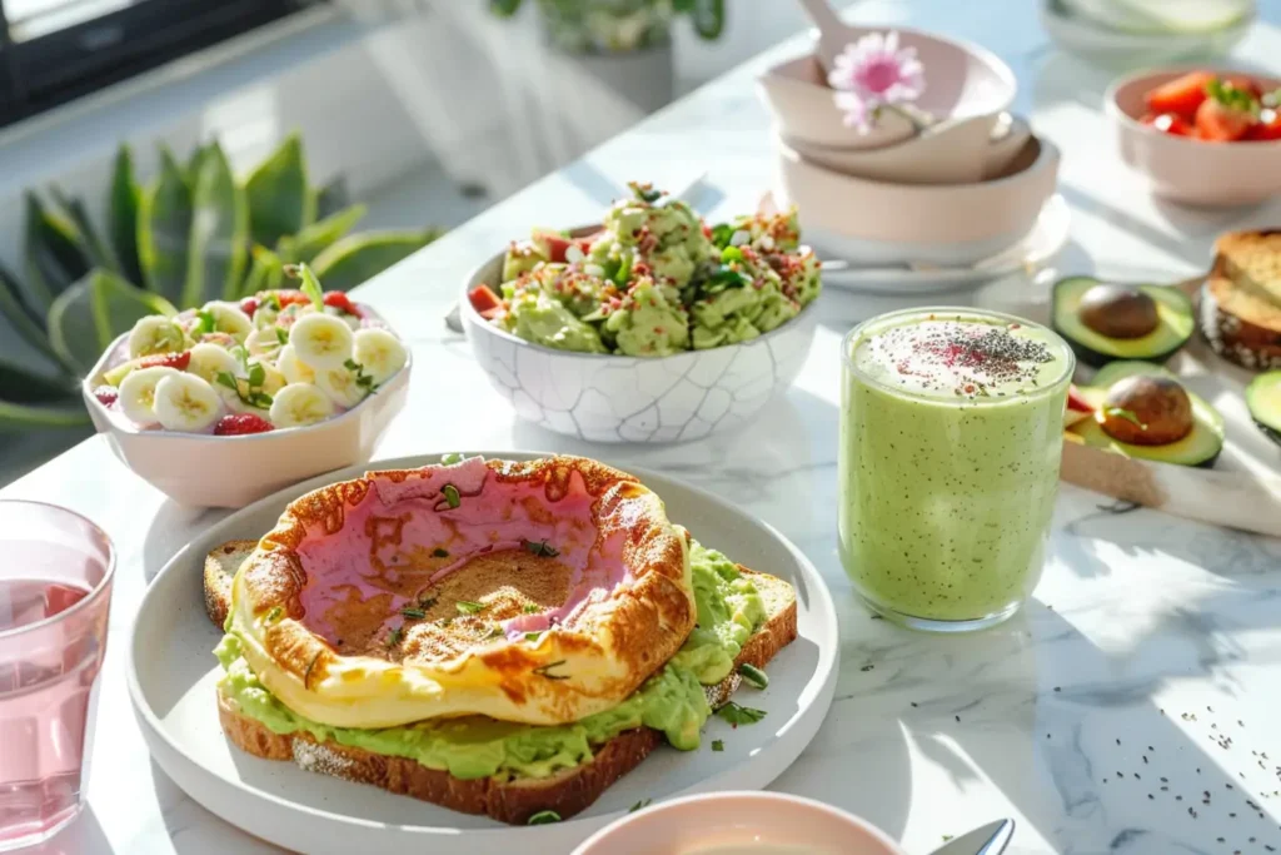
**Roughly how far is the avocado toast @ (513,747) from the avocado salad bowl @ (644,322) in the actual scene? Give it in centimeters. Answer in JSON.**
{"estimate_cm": 23.1}

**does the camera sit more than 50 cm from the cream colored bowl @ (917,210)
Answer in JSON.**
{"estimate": true}

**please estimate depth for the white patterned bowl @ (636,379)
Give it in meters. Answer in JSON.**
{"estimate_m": 0.883}

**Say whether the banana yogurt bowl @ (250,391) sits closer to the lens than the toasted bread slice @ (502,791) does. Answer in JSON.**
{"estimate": false}

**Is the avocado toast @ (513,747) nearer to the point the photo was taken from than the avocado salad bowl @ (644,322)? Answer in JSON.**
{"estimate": true}

